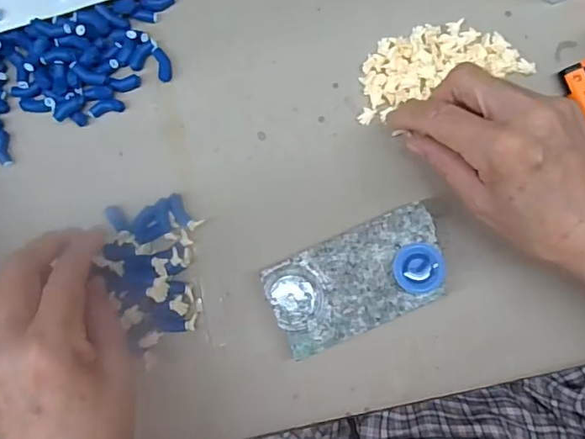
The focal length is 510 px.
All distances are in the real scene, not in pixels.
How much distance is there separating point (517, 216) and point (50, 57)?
1.013ft

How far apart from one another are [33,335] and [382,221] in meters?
0.202

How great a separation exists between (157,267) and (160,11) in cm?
17.6

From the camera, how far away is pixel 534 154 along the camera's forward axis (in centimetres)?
25.2

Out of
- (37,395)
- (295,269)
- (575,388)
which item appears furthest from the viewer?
(575,388)

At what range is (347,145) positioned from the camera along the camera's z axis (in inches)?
13.67

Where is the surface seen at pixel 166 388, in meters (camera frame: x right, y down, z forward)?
(-0.081, 0.109, 0.334)

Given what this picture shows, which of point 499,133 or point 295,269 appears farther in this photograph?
point 295,269

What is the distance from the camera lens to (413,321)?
335 mm

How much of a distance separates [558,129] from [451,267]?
0.381ft

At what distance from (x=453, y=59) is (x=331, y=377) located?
8.82 inches

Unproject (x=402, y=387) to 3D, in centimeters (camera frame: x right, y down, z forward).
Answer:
(7.1, 10.9, 33.2)

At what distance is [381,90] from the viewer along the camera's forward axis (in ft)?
1.122

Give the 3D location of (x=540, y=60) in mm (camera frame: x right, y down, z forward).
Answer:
(165, -105, 339)

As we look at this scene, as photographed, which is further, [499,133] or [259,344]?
[259,344]

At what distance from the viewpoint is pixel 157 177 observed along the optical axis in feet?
1.160

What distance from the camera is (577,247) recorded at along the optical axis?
261 millimetres

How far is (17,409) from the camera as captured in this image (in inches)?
9.53

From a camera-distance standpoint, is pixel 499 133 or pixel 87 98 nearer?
pixel 499 133

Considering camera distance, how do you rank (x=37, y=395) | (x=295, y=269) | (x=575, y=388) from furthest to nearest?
(x=575, y=388) → (x=295, y=269) → (x=37, y=395)

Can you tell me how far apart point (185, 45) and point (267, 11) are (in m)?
0.062

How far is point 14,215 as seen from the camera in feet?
1.176

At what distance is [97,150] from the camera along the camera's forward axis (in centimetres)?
35.8
